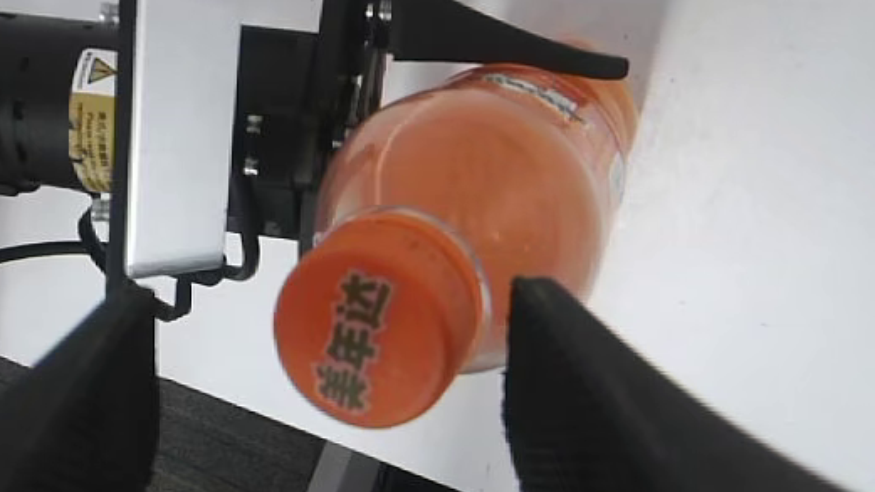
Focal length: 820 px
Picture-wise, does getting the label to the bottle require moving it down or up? down
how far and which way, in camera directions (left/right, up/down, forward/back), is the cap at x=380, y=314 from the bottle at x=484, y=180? 22 mm to the left, 21 mm down, 34 mm back
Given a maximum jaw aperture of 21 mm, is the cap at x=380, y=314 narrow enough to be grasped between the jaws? no
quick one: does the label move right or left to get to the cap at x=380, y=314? right
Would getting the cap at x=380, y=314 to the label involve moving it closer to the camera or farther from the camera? farther
